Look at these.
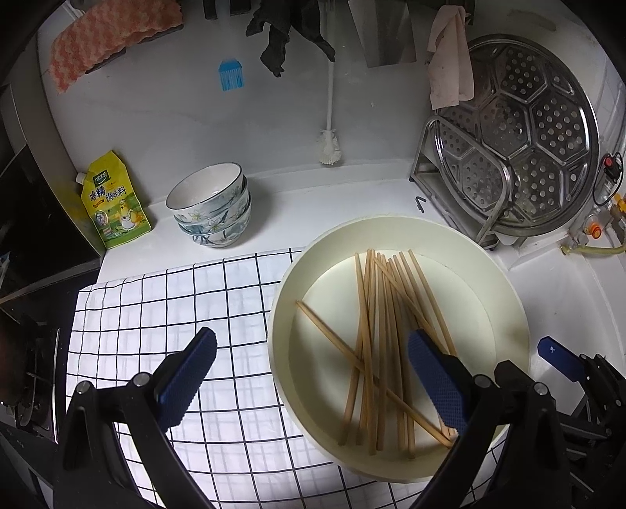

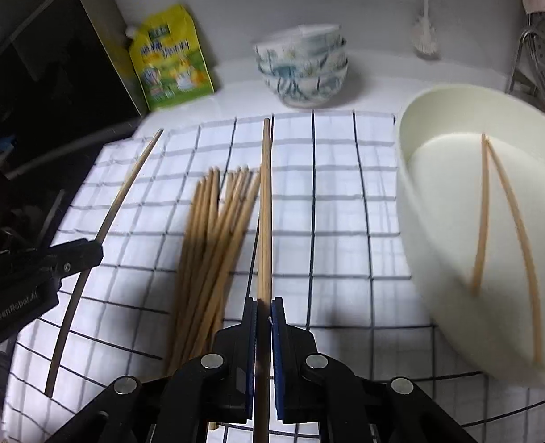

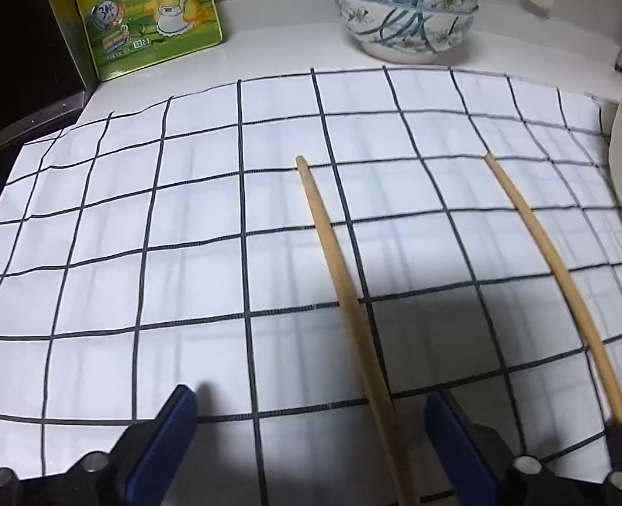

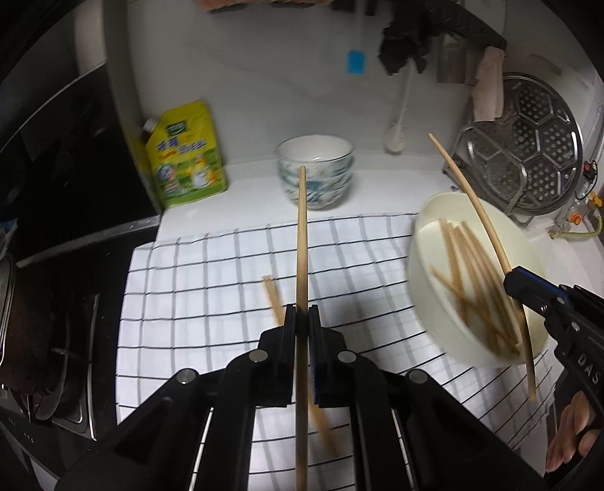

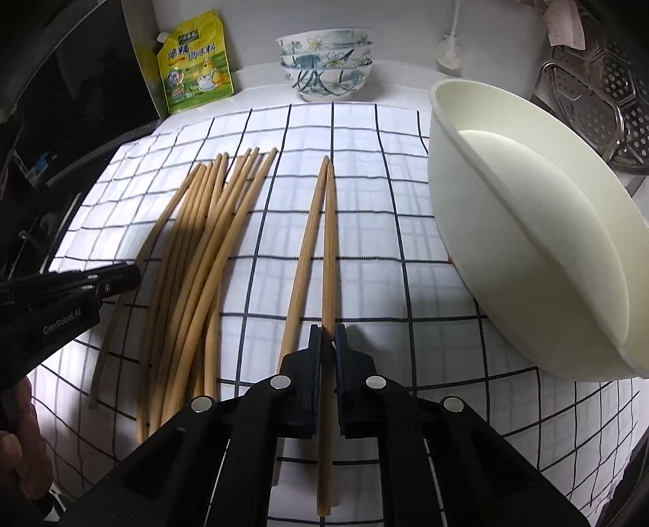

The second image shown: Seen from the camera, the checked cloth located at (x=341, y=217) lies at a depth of 23.4 cm.
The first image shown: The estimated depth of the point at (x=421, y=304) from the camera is 27.1 cm.
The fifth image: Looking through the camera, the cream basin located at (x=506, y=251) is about 8.5 cm away.
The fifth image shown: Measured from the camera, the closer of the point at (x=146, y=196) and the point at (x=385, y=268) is the point at (x=385, y=268).
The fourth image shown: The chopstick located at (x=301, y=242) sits 15.0 cm from the camera.
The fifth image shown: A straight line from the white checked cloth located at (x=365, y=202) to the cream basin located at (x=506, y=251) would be 11.3 cm long.
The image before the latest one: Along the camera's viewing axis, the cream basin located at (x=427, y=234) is 32.9 cm out.
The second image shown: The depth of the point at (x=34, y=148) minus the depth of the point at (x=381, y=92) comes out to 10.2 cm.
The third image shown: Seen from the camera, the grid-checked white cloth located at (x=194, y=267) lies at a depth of 15.1 cm.
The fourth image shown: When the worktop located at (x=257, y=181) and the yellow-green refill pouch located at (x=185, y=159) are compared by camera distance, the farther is the worktop.
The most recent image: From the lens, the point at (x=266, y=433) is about 5.3 cm away.
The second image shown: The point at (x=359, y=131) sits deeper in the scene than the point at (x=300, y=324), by 10.2 cm.
